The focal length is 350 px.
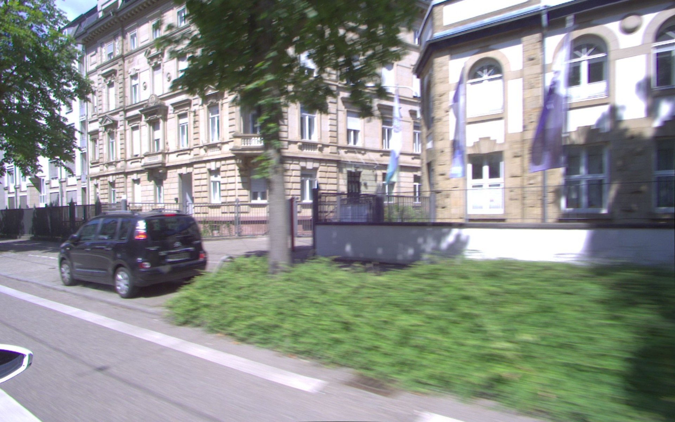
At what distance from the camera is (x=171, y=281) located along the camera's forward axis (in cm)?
805

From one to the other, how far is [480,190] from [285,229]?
1039cm

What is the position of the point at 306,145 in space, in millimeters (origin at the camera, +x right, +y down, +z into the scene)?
(-1963, -4237, 21191)

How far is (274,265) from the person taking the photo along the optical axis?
5.60 meters

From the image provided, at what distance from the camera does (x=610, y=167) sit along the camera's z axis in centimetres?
1127

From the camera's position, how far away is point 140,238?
21.7 feet

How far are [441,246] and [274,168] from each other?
4.56 meters

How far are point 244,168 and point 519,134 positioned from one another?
46.6 feet

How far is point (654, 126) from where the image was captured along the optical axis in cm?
1067

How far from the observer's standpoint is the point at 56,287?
7.85m

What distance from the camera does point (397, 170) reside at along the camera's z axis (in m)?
11.9

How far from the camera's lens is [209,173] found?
21.7 metres

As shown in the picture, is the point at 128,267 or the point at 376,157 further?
the point at 376,157

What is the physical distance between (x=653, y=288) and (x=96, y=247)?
29.5ft

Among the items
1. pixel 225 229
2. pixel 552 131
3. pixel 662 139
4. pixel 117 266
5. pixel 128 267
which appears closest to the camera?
pixel 128 267

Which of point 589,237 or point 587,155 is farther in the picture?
point 587,155

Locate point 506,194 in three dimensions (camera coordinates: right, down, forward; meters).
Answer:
(6.26, -0.82, 12.85)

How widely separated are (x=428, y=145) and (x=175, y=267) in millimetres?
12377

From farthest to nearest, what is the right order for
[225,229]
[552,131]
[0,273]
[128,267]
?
[225,229] > [0,273] > [552,131] > [128,267]

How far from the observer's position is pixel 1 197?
4676 centimetres

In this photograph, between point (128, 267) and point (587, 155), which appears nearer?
point (128, 267)

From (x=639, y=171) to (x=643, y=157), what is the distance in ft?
1.33

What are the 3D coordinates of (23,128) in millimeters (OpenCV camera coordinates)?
(-12762, -3458, 13980)
